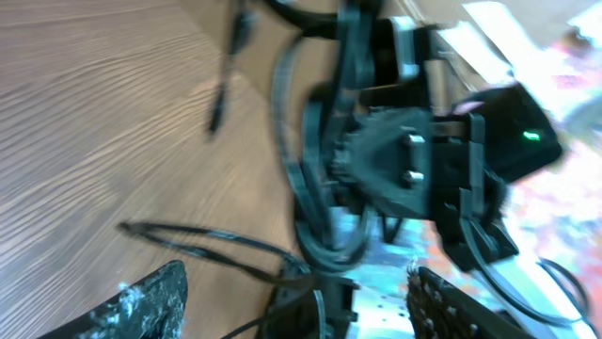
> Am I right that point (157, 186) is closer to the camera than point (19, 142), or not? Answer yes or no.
No
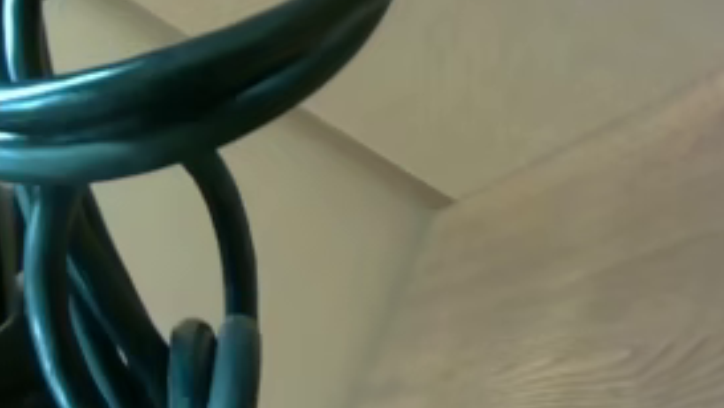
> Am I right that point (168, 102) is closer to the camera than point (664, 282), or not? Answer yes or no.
Yes
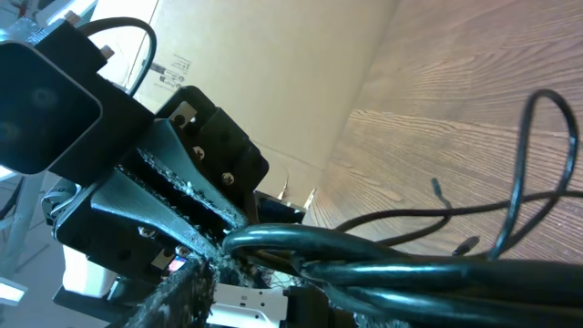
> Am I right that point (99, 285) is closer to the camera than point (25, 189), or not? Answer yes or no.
Yes
